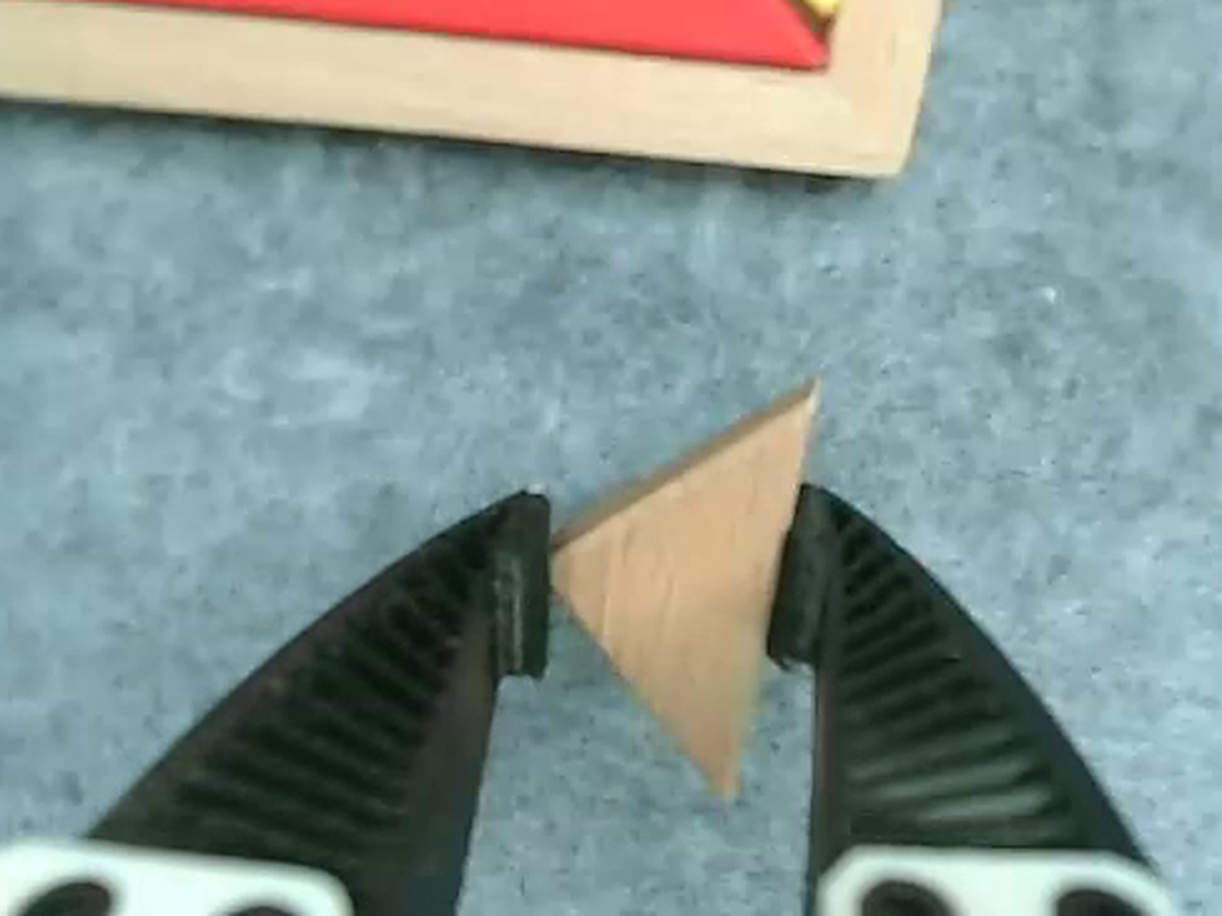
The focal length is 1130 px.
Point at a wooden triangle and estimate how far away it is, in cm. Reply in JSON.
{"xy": [668, 570], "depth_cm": 12.1}
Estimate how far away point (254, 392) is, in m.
0.13
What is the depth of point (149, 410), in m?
0.13
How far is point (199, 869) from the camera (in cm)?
7.2
